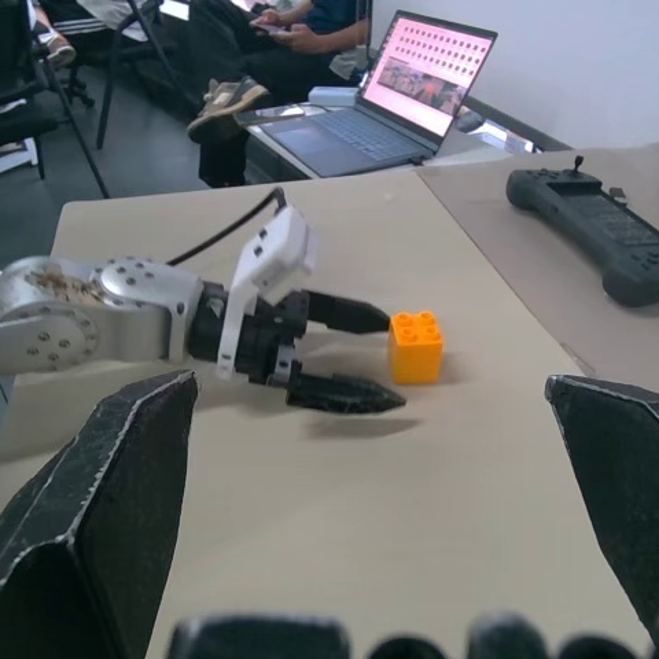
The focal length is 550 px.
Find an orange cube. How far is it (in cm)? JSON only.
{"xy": [418, 346], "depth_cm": 35.0}
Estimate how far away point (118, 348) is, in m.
0.32
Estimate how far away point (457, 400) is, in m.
0.36
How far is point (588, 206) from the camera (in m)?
0.53
